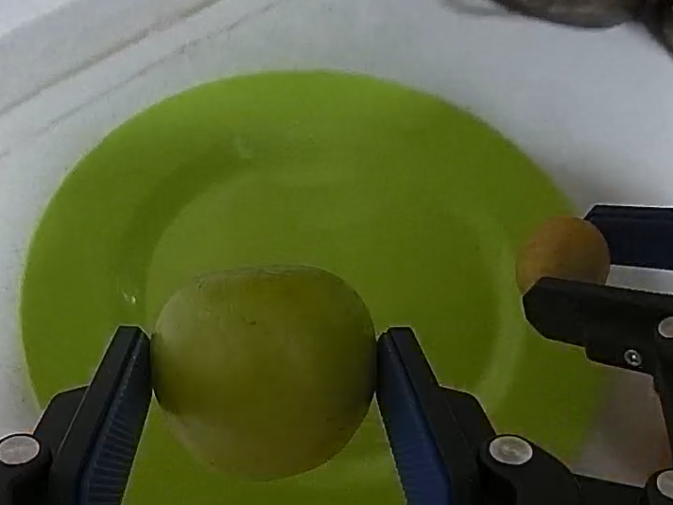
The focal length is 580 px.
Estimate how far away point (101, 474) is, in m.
0.079
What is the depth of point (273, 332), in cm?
10.3
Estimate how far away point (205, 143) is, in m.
0.253
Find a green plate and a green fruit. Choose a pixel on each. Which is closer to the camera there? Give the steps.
Green plate: at (366, 179), depth ~ 25.1 cm
Green fruit: at (261, 358), depth ~ 10.1 cm
Depths: 10.1 < 25.1
Answer: green fruit
